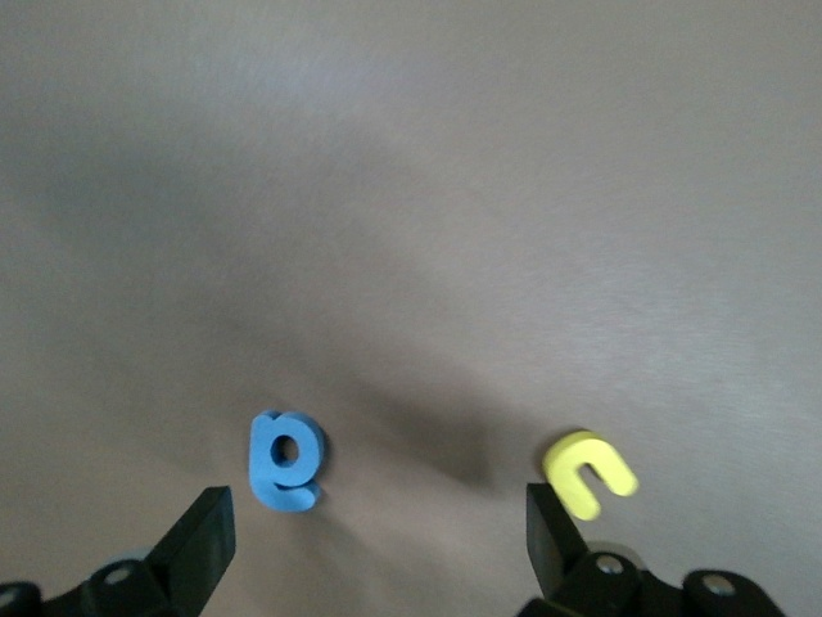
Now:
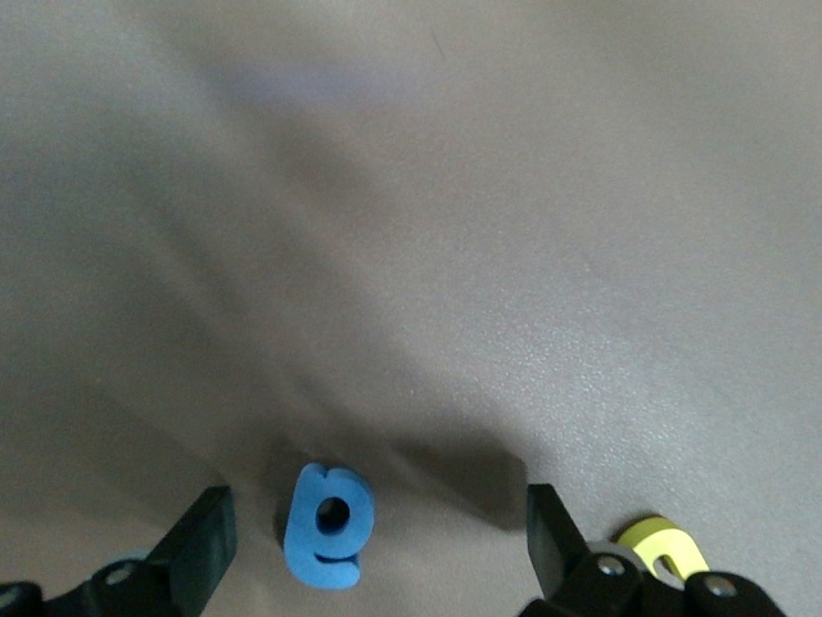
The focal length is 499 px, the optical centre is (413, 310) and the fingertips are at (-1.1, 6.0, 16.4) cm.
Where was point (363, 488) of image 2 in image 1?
[307, 426]
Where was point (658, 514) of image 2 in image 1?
[581, 428]
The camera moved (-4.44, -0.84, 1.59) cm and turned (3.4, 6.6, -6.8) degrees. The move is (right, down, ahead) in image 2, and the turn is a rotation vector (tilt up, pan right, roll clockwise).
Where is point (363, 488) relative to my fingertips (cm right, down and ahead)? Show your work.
Match in image 1: (307, 426)
Lens distortion: small
Without the rotation = (307, 426) rotated by (-3.4, -6.6, 6.8) degrees = (227, 445)
Shift in x = 227 - 363 = -136 px
Pixels from centre = 227 - 413 = -186 px
Depth = (focal length × move right - pixels from centre × move ahead) / shift = (499 × (-4.44) - (-186) × 1.59) / (-136) = (-2215.56 - (-295.74)) / (-136) = -1919.82 / (-136) = 14.1 cm
Right of the camera = (x - centre x) × depth / focal length = (363 - 413) × 14.1 / 499 = -1.4 cm
Down from the camera = (y - centre y) × depth / focal length = (488 - 310) × 14.1 / 499 = 5.0 cm
Offset = (right, down, depth) - fingertips = (-1.4, 5.0, 14.1) - (-1.1, 6.0, 16.4) = (-0.3, -1.0, -2.3) cm
Would closing now pinch that exact spot? maybe
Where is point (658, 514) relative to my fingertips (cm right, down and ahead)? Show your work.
Match in image 1: (581, 428)
Lens distortion: small
Without the rotation = (581, 428) rotated by (-3.4, -6.6, 6.8) degrees = (505, 471)
Shift in x = 505 - 658 = -153 px
Pixels from centre = 505 - 413 = 92 px
Depth = (focal length × move right - pixels from centre × move ahead) / shift = (499 × (-4.44) - 92 × 1.59) / (-153) = (-2215.56 - 146.28) / (-153) = -2361.84 / (-153) = 15.4 cm
Right of the camera = (x - centre x) × depth / focal length = (658 - 413) × 15.4 / 499 = 7.6 cm
Down from the camera = (y - centre y) × depth / focal length = (514 - 310) × 15.4 / 499 = 6.3 cm
Offset = (right, down, depth) - fingertips = (7.6, 6.3, 15.4) - (-1.1, 6.0, 16.4) = (8.7, 0.3, -1.0) cm
Would closing now pinch that exact spot? no
